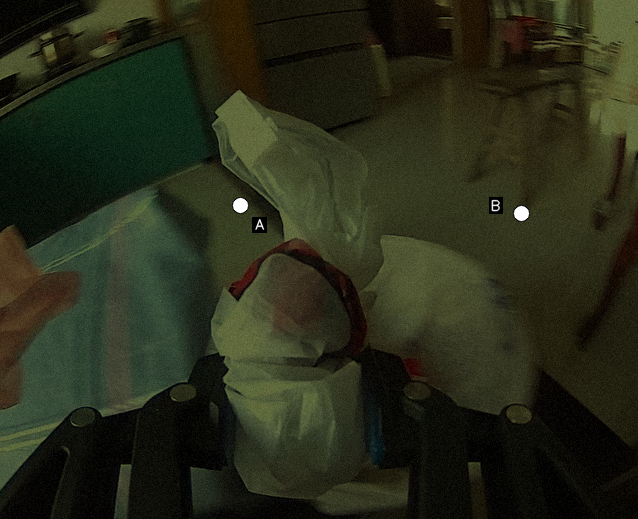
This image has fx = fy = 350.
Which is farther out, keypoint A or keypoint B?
keypoint A
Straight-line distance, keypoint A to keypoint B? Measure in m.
1.19 m
